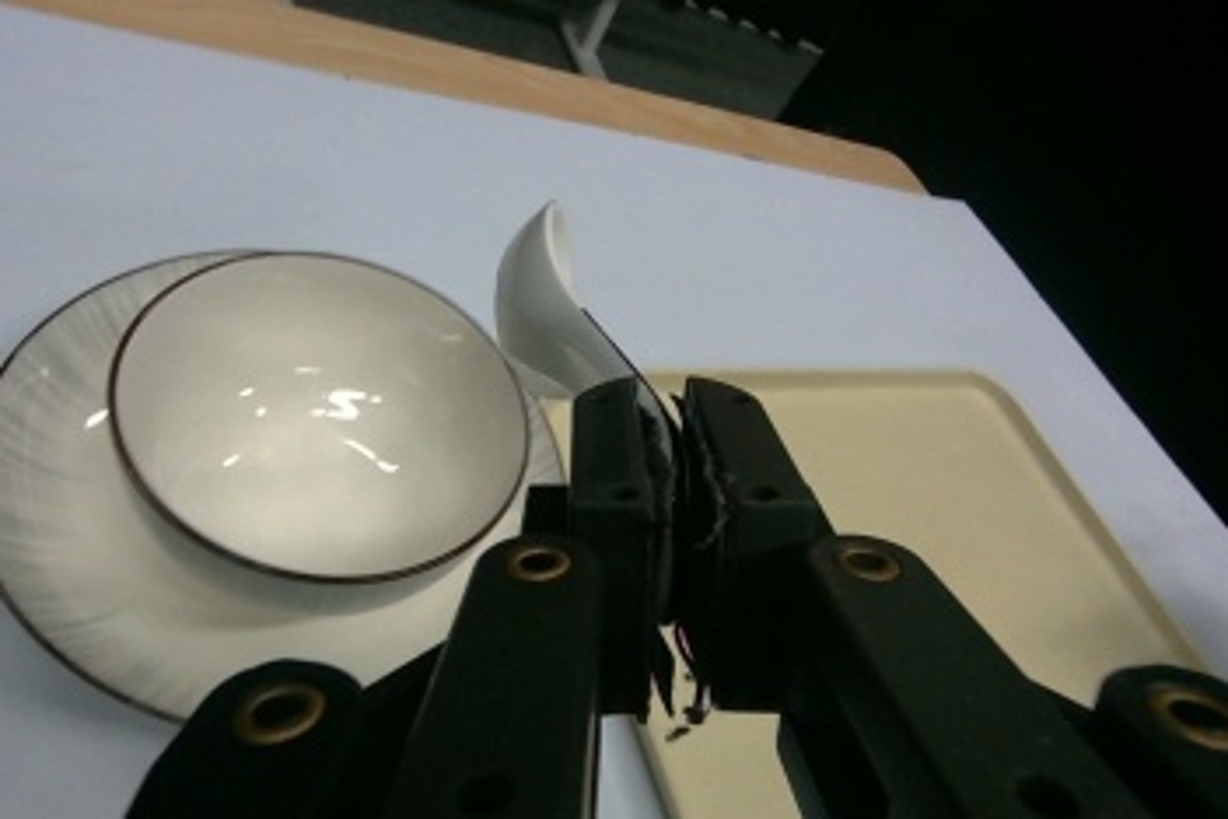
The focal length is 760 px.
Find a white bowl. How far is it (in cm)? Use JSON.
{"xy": [320, 411], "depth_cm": 26.3}
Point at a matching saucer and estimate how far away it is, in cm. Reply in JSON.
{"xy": [36, 491], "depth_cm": 21.9}
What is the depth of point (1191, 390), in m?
0.940
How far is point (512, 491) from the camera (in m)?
0.222
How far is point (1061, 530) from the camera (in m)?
0.478
